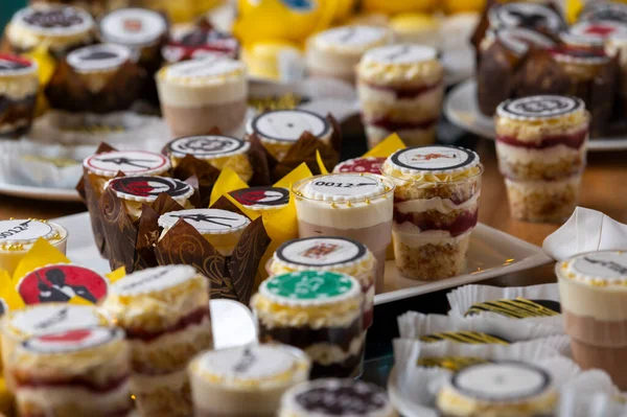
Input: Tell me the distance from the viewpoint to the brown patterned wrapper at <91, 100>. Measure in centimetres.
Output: 133.1cm
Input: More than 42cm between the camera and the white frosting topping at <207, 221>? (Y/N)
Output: Y
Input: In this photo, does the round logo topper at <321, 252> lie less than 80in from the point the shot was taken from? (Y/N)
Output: Y
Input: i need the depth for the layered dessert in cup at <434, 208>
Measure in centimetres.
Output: 96.6cm
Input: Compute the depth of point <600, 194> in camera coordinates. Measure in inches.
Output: 46.3in
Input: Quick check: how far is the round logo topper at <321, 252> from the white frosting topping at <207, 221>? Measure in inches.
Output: 4.0in
